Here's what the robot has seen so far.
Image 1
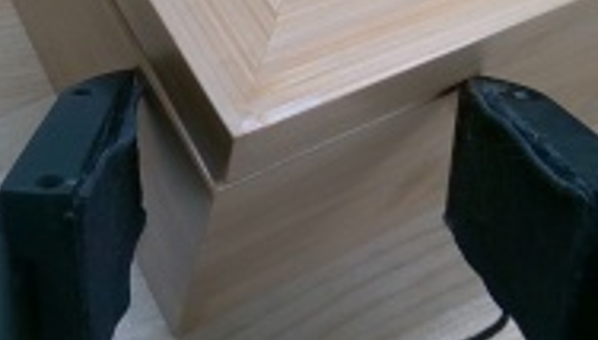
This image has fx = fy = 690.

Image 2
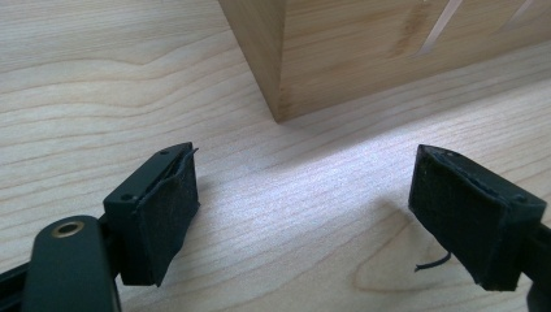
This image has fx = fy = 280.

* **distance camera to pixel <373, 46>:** 9.8 cm
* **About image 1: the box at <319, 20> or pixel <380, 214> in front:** The box at <319, 20>
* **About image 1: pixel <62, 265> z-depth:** 7.3 cm
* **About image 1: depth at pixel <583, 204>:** 7.4 cm
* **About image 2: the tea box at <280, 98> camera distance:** 10.4 cm
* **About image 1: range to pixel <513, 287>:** 8.7 cm
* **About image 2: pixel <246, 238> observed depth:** 9.7 cm
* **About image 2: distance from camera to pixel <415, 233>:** 10.0 cm
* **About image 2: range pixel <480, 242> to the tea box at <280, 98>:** 7.3 cm
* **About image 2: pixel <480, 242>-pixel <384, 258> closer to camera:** Pixel <480, 242>
